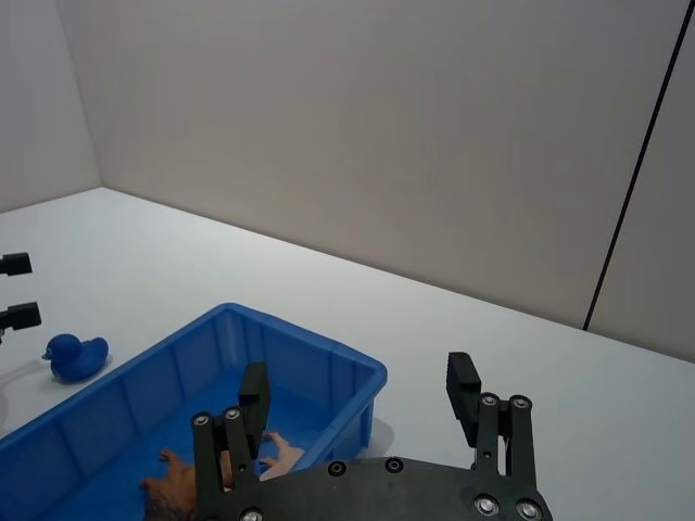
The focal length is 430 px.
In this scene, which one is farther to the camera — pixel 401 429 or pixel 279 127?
pixel 279 127

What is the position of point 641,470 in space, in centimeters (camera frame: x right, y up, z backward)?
(22.9, -16.3, -32.8)

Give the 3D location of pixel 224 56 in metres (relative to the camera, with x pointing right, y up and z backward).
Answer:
(-0.178, 0.299, -0.623)

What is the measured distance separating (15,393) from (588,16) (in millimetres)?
631

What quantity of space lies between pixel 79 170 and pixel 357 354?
829 mm

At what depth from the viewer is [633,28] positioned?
0.370 m

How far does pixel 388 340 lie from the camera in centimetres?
47.1

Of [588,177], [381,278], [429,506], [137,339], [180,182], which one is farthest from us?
[180,182]

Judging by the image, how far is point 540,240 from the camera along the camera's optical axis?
0.484m

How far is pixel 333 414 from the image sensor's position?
14.63 inches

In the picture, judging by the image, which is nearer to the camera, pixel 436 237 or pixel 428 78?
pixel 428 78

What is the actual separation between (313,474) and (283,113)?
0.571 meters

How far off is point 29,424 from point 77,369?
13.8 cm

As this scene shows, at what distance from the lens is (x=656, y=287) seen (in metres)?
0.436

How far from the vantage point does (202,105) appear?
685mm

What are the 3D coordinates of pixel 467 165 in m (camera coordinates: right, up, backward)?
(0.141, 0.111, -0.496)

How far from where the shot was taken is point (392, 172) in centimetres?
55.1

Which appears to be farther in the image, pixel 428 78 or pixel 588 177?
pixel 428 78

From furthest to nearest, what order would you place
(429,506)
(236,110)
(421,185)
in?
(236,110)
(421,185)
(429,506)

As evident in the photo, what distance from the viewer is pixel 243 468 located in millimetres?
121

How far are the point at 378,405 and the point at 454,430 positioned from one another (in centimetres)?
6.9

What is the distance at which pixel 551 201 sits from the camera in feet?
1.515

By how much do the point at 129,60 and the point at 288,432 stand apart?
0.705 m
